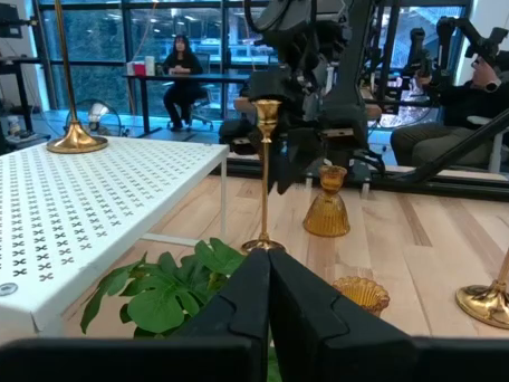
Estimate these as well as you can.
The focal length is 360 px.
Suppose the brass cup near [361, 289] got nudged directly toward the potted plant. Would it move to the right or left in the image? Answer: left
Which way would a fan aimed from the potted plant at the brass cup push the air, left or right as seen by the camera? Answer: right
